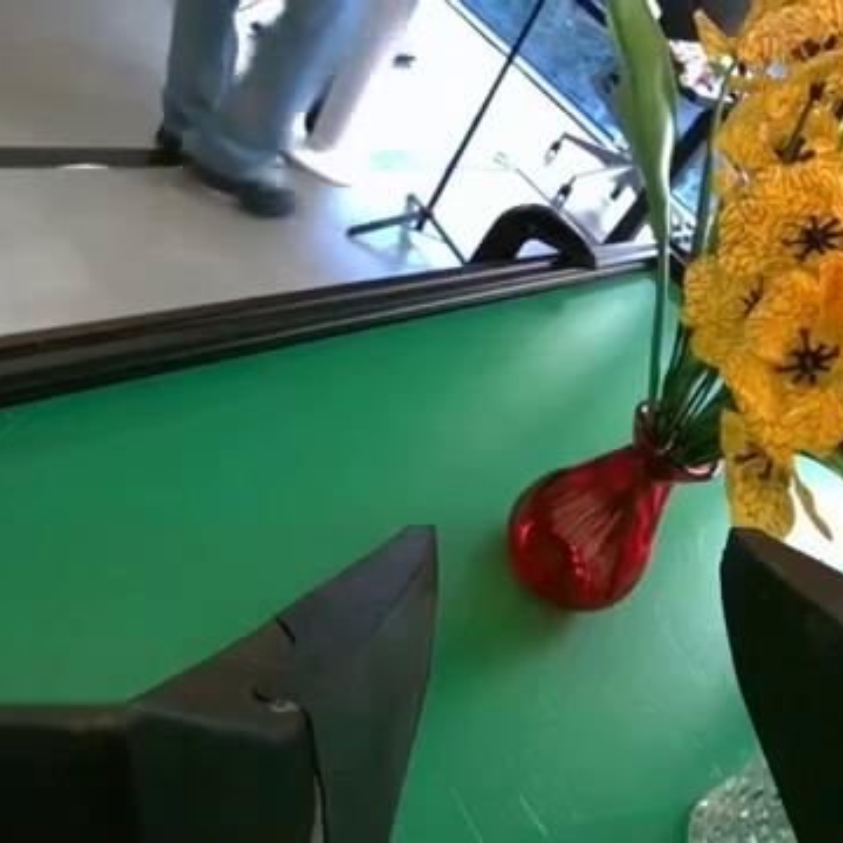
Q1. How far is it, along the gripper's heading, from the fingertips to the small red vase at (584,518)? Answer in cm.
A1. 20.6

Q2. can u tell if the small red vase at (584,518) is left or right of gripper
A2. right

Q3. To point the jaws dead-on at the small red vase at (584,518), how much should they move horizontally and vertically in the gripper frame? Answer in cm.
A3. right 3.1 and down 9.6

